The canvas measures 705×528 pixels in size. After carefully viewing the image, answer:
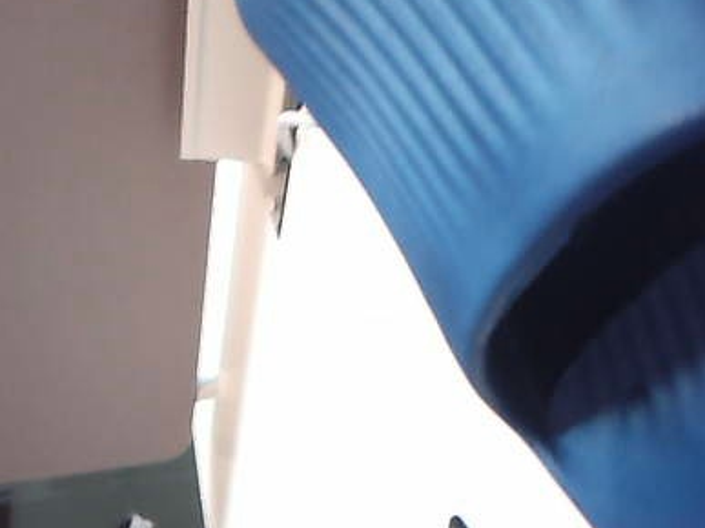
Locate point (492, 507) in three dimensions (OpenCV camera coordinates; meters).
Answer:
(0.043, 0.074, 0.259)

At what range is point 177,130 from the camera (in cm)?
60.2

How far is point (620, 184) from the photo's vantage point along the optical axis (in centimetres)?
10.5

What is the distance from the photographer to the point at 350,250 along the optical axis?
38.9 cm

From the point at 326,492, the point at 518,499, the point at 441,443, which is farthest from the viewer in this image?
the point at 326,492

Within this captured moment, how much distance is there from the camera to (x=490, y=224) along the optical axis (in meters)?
0.122

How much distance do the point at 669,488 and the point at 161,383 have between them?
0.715 meters

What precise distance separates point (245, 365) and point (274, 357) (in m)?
0.119

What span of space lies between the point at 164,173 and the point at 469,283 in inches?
20.70

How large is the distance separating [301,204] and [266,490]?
239 mm

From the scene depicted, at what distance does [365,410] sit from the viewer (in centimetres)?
37.8

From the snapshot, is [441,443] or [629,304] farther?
[441,443]

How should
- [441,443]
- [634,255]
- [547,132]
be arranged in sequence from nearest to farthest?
[547,132]
[634,255]
[441,443]

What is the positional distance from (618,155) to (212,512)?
85.2 cm

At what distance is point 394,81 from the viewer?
13.8 centimetres

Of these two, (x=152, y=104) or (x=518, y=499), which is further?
(x=152, y=104)

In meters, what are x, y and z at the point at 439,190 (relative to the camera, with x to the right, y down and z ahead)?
(0.014, -0.012, 0.135)

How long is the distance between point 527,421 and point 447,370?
126 millimetres

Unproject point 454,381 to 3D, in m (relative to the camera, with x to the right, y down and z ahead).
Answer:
(0.034, 0.039, 0.281)

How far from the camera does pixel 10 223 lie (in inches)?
24.29

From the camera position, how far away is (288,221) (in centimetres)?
50.9

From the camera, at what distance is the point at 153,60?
1.826ft

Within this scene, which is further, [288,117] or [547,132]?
[288,117]
